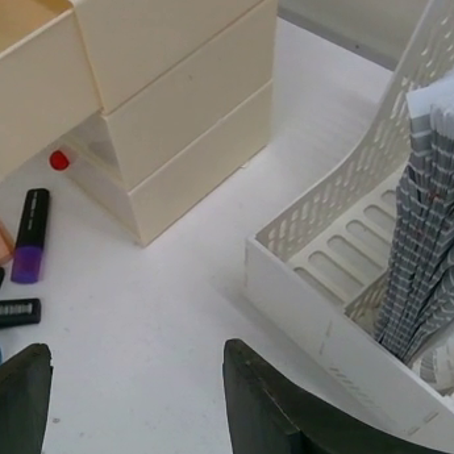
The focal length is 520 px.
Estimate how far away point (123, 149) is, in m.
0.371
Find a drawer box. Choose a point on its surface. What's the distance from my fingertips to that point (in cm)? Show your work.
Where the fingertips would meet: at (137, 352), depth ≈ 14.9 cm
Drawer box: at (133, 140), depth ≈ 37.2 cm
Forward = object depth - fingertip depth = 37.2 - 14.9 = 22.3 cm
Right of the fingertips ≈ -1.0 cm
Down from the fingertips ≈ -12.3 cm
Distance = sqrt(forward^2 + right^2 + down^2) = sqrt(22.3^2 + (-1.0)^2 + (-12.3)^2) = 25.5 cm
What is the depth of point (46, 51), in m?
0.280
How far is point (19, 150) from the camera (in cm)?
30.9
